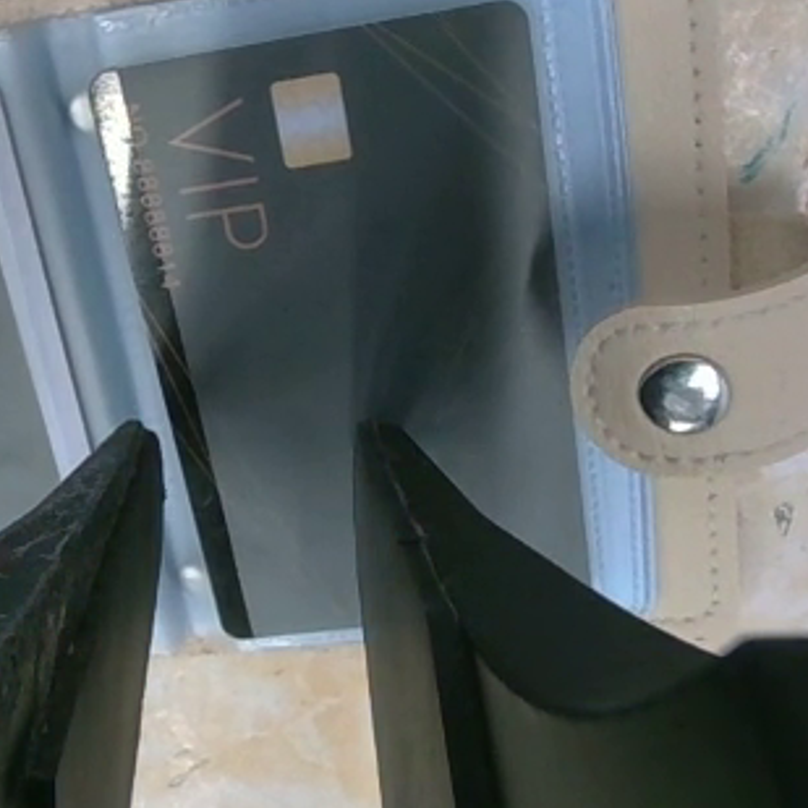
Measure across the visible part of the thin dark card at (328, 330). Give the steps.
Physical size ~ 5.7 cm
Edges: (158, 361), (555, 291)
Size in pixels = sqrt((555 - 158)**2 + (361 - 291)**2) = 403 px
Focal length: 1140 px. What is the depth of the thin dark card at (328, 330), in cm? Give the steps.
Depth = focal length * physical size / size in pixels = 1140 * 5.7 / 403 = 16.1 cm
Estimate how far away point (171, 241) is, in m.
0.158
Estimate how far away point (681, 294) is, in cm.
15.1
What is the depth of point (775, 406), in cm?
12.7
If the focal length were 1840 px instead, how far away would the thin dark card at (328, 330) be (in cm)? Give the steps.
Depth = focal length * physical size / size in pixels = 1840 * 5.7 / 403 = 26.0 cm
